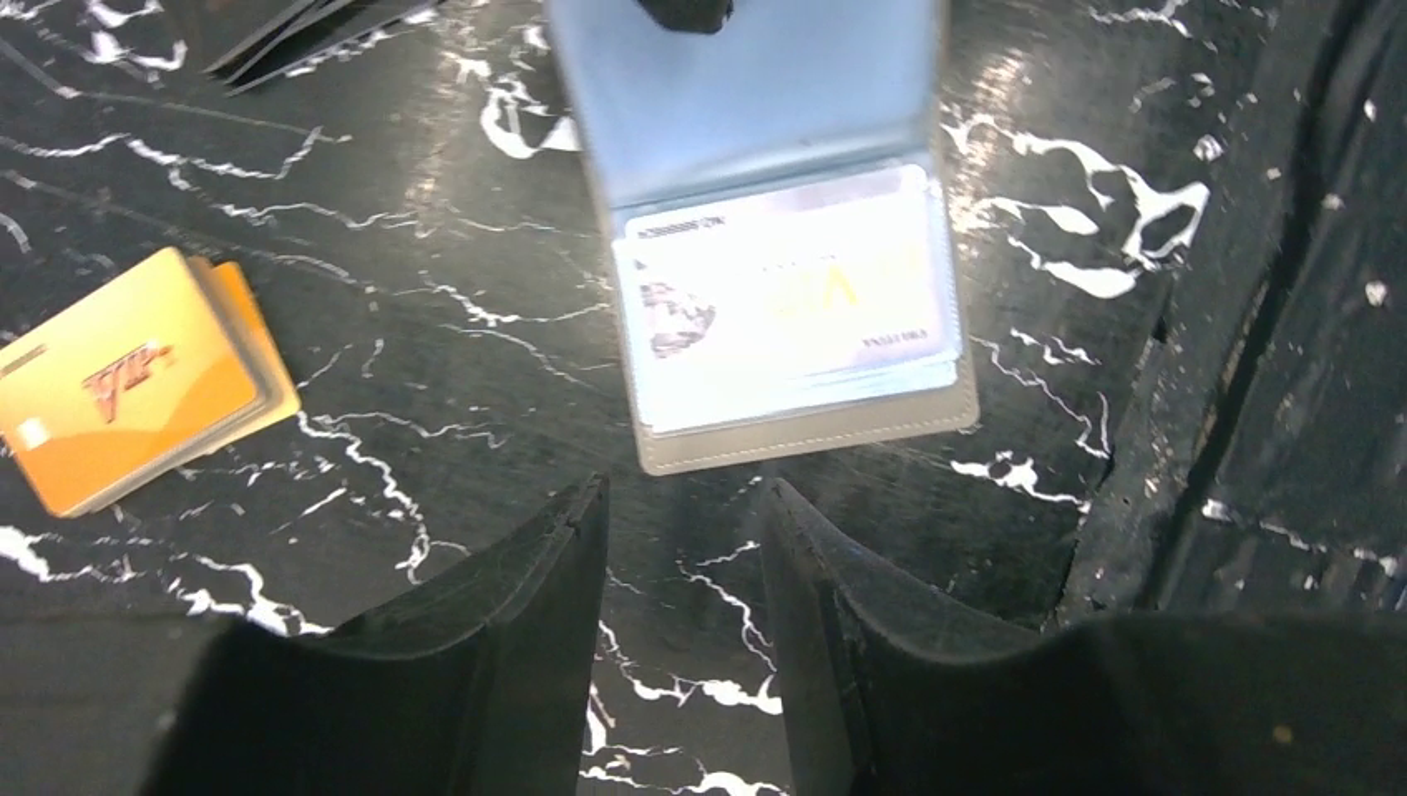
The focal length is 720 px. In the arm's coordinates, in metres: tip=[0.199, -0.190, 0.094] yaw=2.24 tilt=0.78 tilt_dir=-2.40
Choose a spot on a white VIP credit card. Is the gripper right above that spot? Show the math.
White VIP credit card: pixel (788, 286)
Going straight down, the gripper lands at: (697, 439)
Error right in the picture ~ 0.027 m
Error up in the picture ~ 0.046 m
Picture right, in the arm's axes = (cos(yaw), sin(yaw)) = (cos(2.24), sin(2.24)) = (-0.620, 0.784)
Picture up, in the arm's axes = (-sin(yaw), cos(yaw)) = (-0.784, -0.620)
Move = error right * picture right + error up * picture up = 0.027 * (-0.620, 0.784) + 0.046 * (-0.784, -0.620) = (-0.053, -0.007) m
New position = tip + move = (0.199, -0.190) + (-0.053, -0.007) = (0.146, -0.197) m
Length of the move = sqrt((-0.053)**2 + (-0.007)**2) = 0.053 m
Lined up (within 0.02 m)? 0.053 >= 0.02, so no
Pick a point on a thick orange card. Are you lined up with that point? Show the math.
Thick orange card: pixel (130, 373)
Going straight down, the gripper lands at: (697, 439)
Error right in the picture ~ -0.181 m
Error up in the picture ~ 0.018 m
Picture right, in the arm's axes = (cos(yaw), sin(yaw)) = (cos(2.24), sin(2.24)) = (-0.620, 0.784)
Picture up, in the arm's axes = (-sin(yaw), cos(yaw)) = (-0.784, -0.620)
Move = error right * picture right + error up * picture up = -0.181 * (-0.620, 0.784) + 0.018 * (-0.784, -0.620) = (0.098, -0.153) m
New position = tip + move = (0.199, -0.190) + (0.098, -0.153) = (0.297, -0.343) m
Length of the move = sqrt(0.098**2 + (-0.153)**2) = 0.182 m
Lined up (within 0.02 m)? 0.182 >= 0.02, so no
